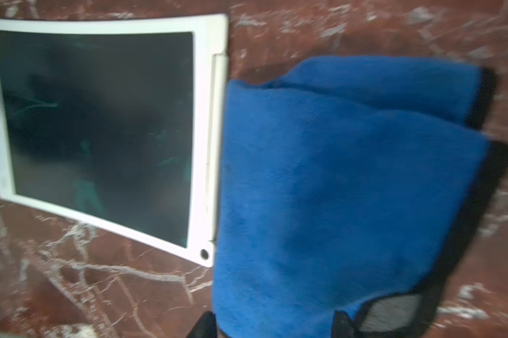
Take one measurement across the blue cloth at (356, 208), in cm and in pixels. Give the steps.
True span ≈ 12.5 cm
Edges: (220, 199), (455, 215)
Span in pixels = √((455 - 220)² + (215 - 199)²) = 236 px
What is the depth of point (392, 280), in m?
0.12
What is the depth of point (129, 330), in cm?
23.3
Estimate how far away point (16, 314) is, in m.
0.29
